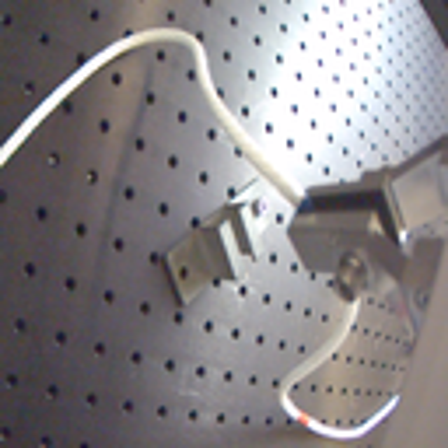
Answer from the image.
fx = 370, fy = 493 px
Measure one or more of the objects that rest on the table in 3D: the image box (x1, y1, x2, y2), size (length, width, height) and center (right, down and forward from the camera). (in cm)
1. metal bracket: [164, 182, 270, 304], [8.9, 4.1, 2.8], [0.7, 1.2, 25.4] cm

